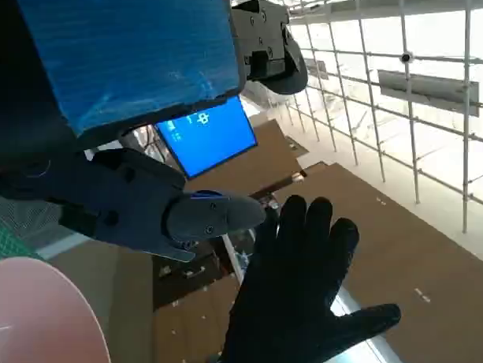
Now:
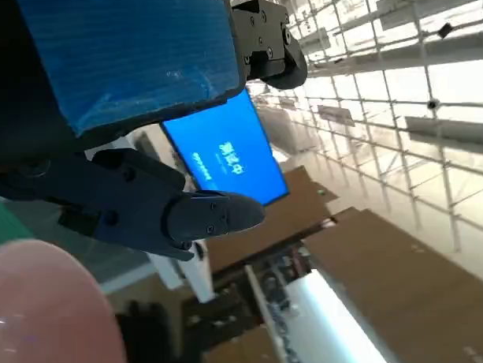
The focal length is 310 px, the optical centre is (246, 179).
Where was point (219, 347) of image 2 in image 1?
[190, 296]
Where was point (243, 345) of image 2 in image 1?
[213, 293]
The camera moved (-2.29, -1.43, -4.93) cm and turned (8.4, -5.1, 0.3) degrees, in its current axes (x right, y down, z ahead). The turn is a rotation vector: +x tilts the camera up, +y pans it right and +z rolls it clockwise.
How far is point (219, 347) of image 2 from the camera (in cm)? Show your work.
In image 1: (190, 296)
Lens distortion: small
Corrected for the turn = (190, 296) rotated by (-8.4, 5.1, -0.3) degrees = (216, 350)
Disparity in x = 216 - 219 = -3 px, too small to triangulate
Estimated depth ≈ 250.0 cm
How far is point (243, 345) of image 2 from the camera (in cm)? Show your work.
In image 1: (213, 293)
Lens distortion: small
Corrected for the turn = (213, 293) rotated by (-8.4, 5.1, -0.3) degrees = (240, 347)
Disparity in x = 240 - 243 = -3 px, too small to triangulate
Estimated depth ≈ 246.8 cm
